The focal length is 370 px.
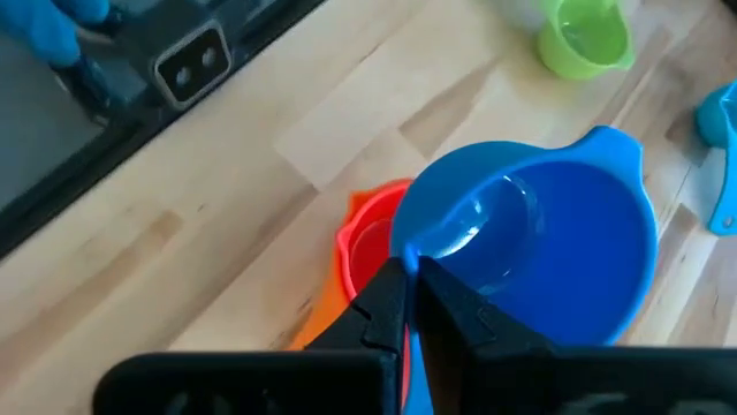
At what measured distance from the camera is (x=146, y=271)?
0.693 ft

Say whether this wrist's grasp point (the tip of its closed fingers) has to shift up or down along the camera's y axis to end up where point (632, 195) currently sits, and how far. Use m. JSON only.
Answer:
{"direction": "up", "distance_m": 0.023}

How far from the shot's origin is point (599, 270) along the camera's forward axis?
0.441ft

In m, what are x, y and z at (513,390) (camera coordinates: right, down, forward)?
(0.017, 0.022, 0.045)

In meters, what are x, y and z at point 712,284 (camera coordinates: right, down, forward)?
(0.275, 0.062, 0.302)

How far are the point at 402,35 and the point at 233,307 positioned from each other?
0.736 ft

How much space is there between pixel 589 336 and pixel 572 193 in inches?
1.97

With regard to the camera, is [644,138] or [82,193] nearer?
[82,193]

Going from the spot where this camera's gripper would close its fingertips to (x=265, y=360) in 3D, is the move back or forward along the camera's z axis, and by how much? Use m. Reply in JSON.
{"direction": "back", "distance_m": 0.075}

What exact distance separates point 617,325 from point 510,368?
0.11 metres

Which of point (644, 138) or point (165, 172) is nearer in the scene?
point (165, 172)

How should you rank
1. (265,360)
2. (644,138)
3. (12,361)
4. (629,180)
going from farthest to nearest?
(644,138), (12,361), (629,180), (265,360)

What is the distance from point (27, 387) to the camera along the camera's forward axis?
0.621 feet

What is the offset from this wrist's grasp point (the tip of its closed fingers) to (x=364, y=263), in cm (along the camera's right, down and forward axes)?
(-1.7, 1.5, 12.1)

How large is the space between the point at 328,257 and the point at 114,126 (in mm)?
151

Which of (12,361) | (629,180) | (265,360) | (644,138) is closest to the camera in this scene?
(265,360)

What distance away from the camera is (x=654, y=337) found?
0.28 metres

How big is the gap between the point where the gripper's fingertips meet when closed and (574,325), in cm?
6.9

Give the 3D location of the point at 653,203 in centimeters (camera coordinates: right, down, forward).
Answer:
(22.9, -0.4, 30.4)

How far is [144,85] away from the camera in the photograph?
8.93 inches

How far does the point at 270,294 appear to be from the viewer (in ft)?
0.73

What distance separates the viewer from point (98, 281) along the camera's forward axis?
20.5 centimetres

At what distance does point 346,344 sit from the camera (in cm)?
5.9

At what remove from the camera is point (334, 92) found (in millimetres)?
259

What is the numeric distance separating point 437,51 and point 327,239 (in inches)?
6.56

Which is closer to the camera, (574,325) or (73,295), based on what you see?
(574,325)

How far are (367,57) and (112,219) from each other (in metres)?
0.20
